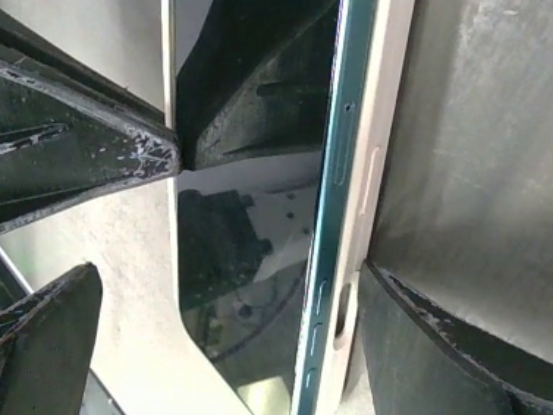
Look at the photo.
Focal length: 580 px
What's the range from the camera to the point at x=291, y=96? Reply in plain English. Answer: From the viewpoint of this photo, the point at x=291, y=96 is 0.130 m away.
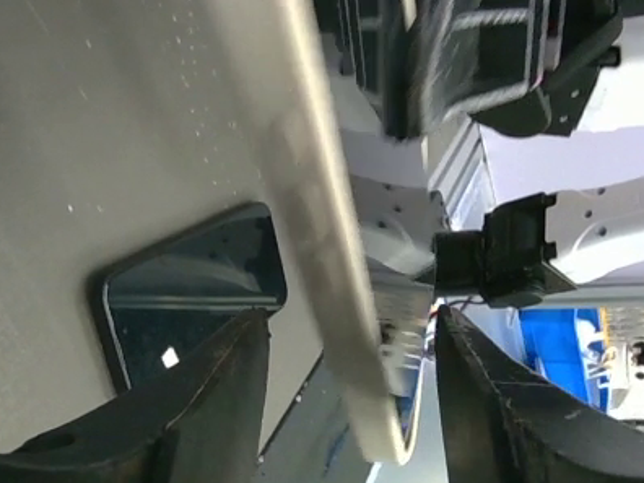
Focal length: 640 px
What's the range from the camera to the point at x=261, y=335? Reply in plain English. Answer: From the viewpoint of this photo, the point at x=261, y=335 is 0.141 m away.
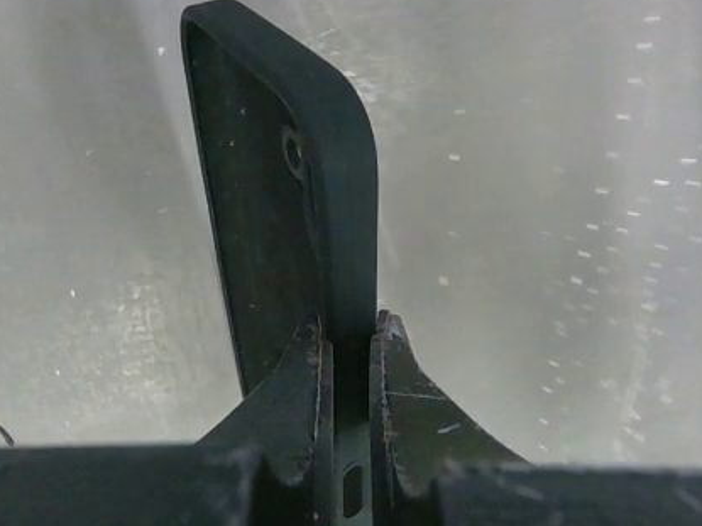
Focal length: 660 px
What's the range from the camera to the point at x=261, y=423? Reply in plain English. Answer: From the viewpoint of this photo, the point at x=261, y=423 is 0.086 m away.
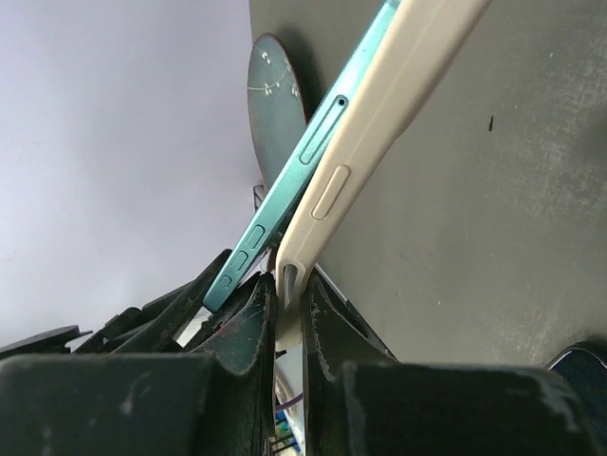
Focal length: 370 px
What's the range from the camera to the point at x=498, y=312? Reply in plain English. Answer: From the viewpoint of this photo, the point at x=498, y=312 is 0.234 m away.
